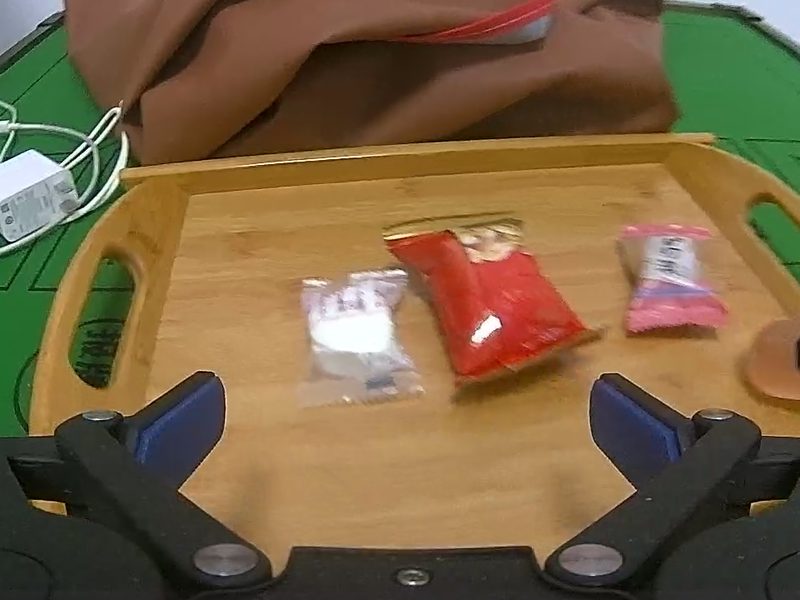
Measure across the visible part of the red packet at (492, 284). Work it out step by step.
True size ≈ 4.6 cm
Endpoints: (434, 315), (537, 261)
Apparent size = √((537 − 434)² + (315 − 261)²) = 116 px
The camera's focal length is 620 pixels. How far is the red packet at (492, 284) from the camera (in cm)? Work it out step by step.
Depth = focal length × true size / apparent size = 620 × 4.6 / 116 = 24.6 cm
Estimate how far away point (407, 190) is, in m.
0.354
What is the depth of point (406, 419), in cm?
22.5
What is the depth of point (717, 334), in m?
0.259
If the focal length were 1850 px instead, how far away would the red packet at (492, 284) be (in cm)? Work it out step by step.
Depth = focal length × true size / apparent size = 1850 × 4.6 / 116 = 73.4 cm
